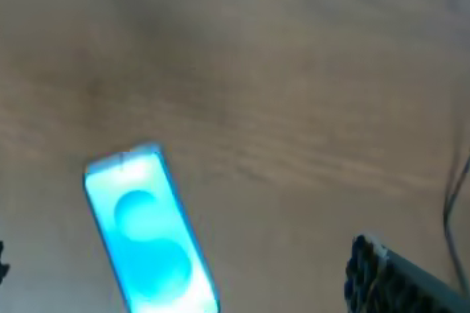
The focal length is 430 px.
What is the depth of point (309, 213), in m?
0.430
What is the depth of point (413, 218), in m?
0.455
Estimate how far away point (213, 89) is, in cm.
44.6
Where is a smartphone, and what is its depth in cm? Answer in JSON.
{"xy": [155, 255], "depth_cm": 37.6}
